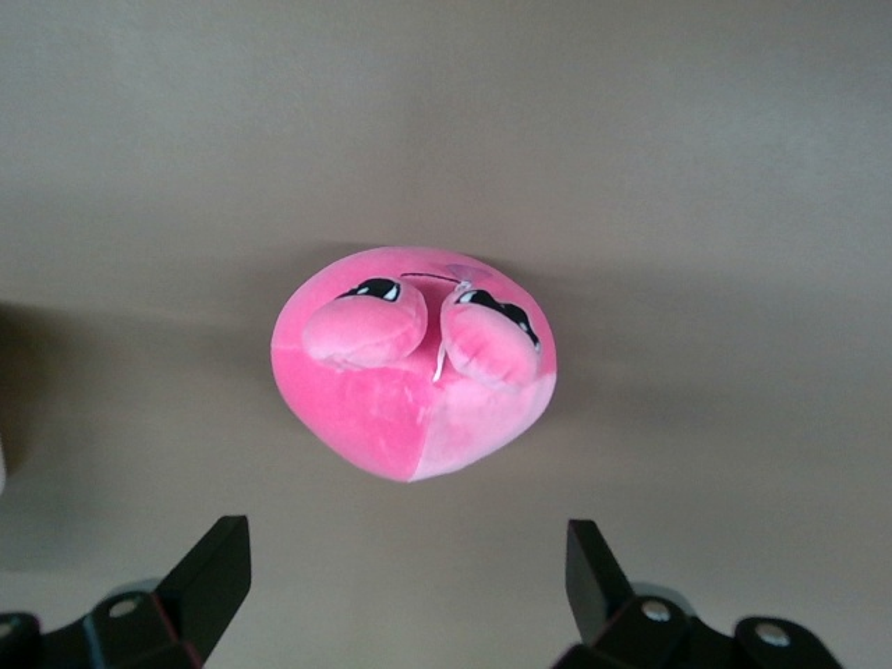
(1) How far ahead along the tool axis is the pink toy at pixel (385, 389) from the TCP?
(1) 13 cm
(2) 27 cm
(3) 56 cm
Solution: 1
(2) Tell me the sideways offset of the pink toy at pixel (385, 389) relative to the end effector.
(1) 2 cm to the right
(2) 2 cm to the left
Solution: 2
